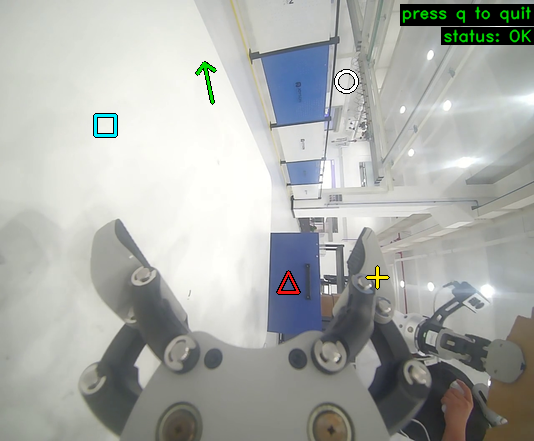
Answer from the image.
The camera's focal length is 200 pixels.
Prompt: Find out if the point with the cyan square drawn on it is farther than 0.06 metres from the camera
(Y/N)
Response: Y

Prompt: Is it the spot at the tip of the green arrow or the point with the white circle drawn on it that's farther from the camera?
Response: point with the white circle drawn on it

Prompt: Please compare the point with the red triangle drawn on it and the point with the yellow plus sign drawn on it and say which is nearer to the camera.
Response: point with the yellow plus sign drawn on it

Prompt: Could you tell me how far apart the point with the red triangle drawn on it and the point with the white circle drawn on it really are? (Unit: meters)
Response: 6.271

